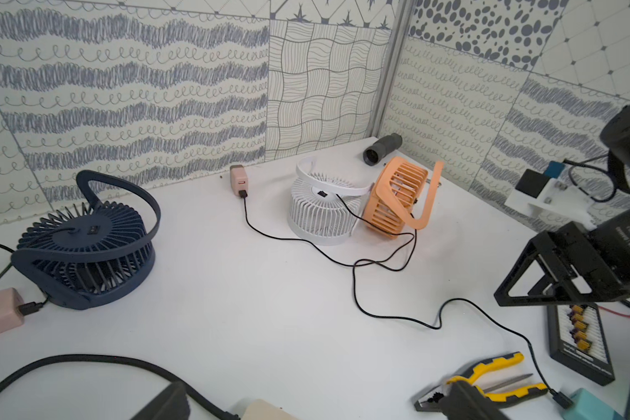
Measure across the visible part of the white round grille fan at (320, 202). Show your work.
Physical size ≈ 11.9 cm
Edge pixels: (290, 190), (355, 217)
Apparent size = sqrt((355 - 290)^2 + (217 - 190)^2) = 70 px
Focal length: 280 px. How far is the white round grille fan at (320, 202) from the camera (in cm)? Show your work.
Distance = focal length * physical size / apparent size = 280 * 11.9 / 70 = 47.6 cm
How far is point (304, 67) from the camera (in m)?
0.633
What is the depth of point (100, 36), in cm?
39.1
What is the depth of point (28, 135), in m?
0.394
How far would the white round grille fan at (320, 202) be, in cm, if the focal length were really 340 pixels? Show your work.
Distance = focal length * physical size / apparent size = 340 * 11.9 / 70 = 57.8 cm
